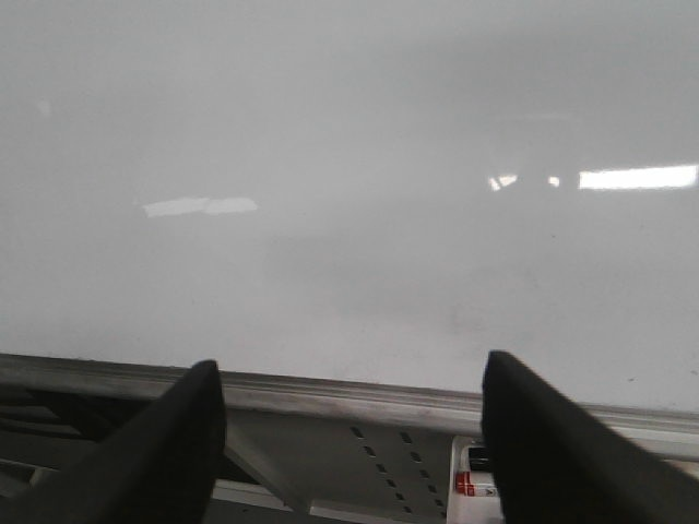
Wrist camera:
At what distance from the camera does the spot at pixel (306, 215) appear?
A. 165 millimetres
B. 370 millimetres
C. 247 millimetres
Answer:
C
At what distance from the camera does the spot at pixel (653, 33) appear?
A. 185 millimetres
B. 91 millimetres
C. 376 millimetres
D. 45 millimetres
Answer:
A
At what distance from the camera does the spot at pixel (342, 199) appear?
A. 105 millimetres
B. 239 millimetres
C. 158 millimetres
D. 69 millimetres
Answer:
B
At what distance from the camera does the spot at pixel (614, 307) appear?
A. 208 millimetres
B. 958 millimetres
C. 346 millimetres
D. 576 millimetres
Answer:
A
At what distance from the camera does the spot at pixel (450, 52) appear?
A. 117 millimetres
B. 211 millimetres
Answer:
B
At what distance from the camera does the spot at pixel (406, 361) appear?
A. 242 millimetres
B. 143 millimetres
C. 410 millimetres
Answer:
A
